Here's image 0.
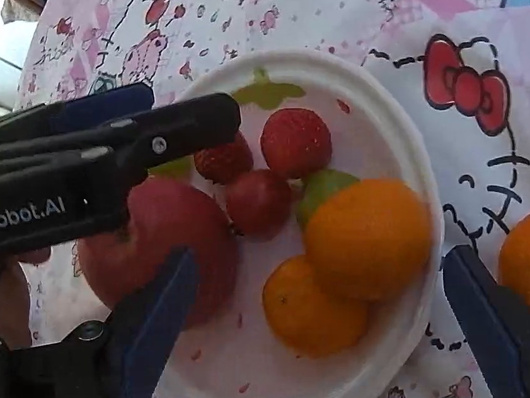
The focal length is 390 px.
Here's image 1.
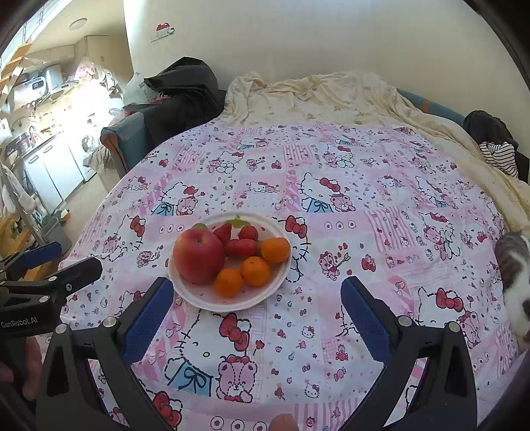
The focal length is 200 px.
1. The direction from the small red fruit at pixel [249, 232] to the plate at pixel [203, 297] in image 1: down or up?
Down.
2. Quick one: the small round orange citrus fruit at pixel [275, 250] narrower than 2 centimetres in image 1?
No.
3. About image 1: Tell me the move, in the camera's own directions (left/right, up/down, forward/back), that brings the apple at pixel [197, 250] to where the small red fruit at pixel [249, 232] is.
6.9 centimetres right / 2.2 centimetres up / 6.9 centimetres forward.
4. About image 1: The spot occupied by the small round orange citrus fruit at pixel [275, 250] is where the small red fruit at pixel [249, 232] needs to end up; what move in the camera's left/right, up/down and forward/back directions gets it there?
3.9 centimetres right / 2.3 centimetres down / 5.4 centimetres back.
